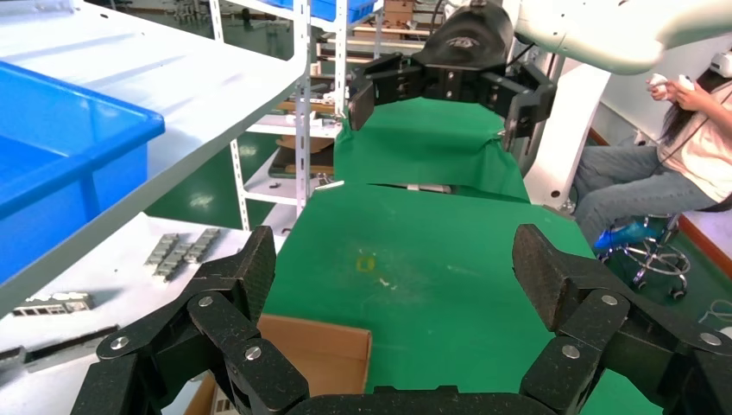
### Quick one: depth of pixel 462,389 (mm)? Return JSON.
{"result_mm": 487}

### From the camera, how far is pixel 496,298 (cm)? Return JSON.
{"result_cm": 62.8}

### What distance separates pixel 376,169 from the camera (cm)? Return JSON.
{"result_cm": 155.4}

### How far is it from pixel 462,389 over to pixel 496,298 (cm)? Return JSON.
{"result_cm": 19.0}

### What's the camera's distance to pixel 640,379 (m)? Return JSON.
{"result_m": 0.101}

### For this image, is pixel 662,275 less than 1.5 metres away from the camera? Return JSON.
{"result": false}

